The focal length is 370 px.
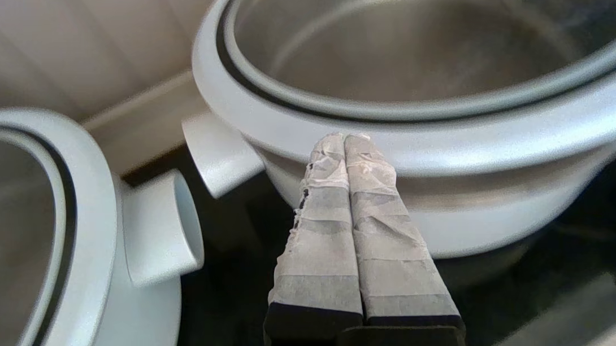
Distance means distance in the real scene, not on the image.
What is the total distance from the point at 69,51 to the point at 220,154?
0.817ft

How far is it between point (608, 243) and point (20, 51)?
56.7 centimetres

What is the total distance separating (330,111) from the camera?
0.19 metres

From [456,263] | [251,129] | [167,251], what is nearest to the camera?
[251,129]

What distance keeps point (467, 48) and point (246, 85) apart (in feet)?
0.86

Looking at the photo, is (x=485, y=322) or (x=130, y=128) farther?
(x=130, y=128)

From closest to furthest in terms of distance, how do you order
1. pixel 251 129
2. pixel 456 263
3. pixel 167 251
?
1. pixel 251 129
2. pixel 167 251
3. pixel 456 263

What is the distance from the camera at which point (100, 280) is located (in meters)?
0.21

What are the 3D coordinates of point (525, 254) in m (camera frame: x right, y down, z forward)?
(0.179, 0.067, 0.299)

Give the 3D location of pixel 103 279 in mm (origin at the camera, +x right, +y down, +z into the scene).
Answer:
(-115, 60, 208)

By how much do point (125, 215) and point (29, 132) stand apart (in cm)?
10.6

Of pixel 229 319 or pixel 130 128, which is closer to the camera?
pixel 229 319

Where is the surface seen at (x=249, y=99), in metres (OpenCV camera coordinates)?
(-0.033, -0.041, 0.207)

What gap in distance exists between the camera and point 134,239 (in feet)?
0.82

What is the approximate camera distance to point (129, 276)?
24.5 centimetres

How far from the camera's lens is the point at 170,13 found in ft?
1.35

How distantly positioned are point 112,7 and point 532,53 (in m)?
0.42

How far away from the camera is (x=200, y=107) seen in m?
0.43

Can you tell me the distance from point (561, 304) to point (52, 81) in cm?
52.9

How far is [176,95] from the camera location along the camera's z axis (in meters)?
0.43

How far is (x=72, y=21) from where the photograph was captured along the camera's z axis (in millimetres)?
371

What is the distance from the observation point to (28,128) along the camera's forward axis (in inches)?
11.15

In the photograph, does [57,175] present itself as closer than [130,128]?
Yes
